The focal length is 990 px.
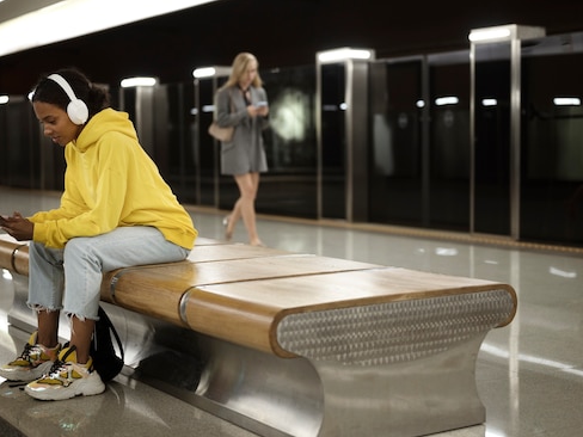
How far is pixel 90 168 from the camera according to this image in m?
4.65

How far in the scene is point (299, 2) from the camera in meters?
13.9

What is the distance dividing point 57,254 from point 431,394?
2055mm

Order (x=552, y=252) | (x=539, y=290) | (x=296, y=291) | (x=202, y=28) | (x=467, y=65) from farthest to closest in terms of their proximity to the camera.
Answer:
(x=202, y=28) > (x=467, y=65) > (x=552, y=252) > (x=539, y=290) > (x=296, y=291)

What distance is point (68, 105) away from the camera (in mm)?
4625

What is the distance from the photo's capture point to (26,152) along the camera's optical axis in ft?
82.5

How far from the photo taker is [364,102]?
13.2m

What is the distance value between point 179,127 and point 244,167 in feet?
26.8

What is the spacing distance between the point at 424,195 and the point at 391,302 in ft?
31.1

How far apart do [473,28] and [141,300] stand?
25.8 ft

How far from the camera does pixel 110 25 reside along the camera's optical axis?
1533 cm

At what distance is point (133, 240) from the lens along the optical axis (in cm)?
454

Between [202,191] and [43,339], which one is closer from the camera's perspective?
[43,339]

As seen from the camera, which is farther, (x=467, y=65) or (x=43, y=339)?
(x=467, y=65)

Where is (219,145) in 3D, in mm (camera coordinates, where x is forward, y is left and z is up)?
(16479, 1201, 1221)

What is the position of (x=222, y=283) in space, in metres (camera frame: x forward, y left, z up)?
(3.99, 0.28, -0.26)

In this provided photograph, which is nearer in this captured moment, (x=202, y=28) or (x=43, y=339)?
(x=43, y=339)

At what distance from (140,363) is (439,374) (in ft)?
5.33

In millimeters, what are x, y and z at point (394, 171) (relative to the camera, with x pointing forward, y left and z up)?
(13185, -1378, 629)

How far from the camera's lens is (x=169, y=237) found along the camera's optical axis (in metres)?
4.68

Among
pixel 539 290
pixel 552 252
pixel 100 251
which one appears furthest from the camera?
pixel 552 252

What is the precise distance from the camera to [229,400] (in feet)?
13.2

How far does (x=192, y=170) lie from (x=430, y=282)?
14.2 m
